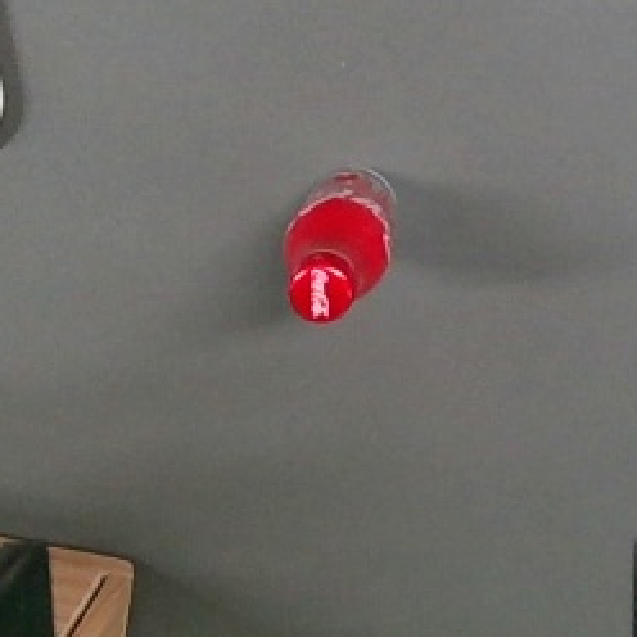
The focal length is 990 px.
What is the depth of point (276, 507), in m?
0.621
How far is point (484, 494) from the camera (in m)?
0.619
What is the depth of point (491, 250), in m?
0.590
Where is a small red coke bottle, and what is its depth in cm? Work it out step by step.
Location: (340, 237)
Endpoints: (285, 241), (387, 250)
Size in pixels = √((387 − 285)² + (250 − 241)²) = 102 px
Physical size ≈ 5.0 cm
Depth = focal length × physical size / size in pixels = 990 × 5.0 / 102 = 48.5 cm
